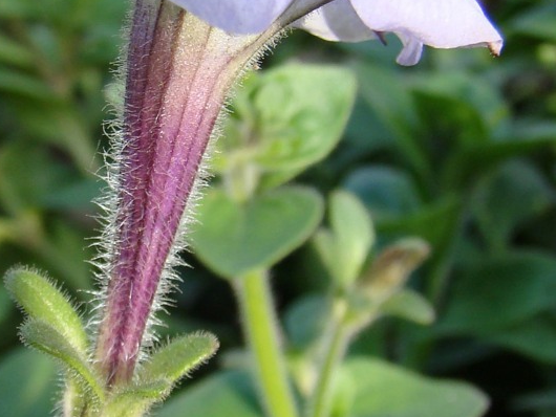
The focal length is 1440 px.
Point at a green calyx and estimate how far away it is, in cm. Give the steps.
Location: (86, 383)
Endpoints: (6, 285), (149, 409)
Apparent span = sqrt((149 - 6)^2 + (409 - 285)^2) = 189 px
True span: about 1.3 cm
Distance from the camera = focal length * true span / apparent span = 1440 * 1.3 / 189 = 9.9 cm
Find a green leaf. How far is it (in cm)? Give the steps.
Location: (401, 408)
Endpoints: (338, 408), (485, 408)
Apparent span = 485 - 338 = 147 px
True span: about 1.5 cm
Distance from the camera = focal length * true span / apparent span = 1440 * 1.5 / 147 = 14.7 cm
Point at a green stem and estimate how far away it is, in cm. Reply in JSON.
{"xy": [270, 358], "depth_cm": 13.8}
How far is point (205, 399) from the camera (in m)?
0.16
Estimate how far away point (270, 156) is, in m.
0.14
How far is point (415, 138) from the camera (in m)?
0.19
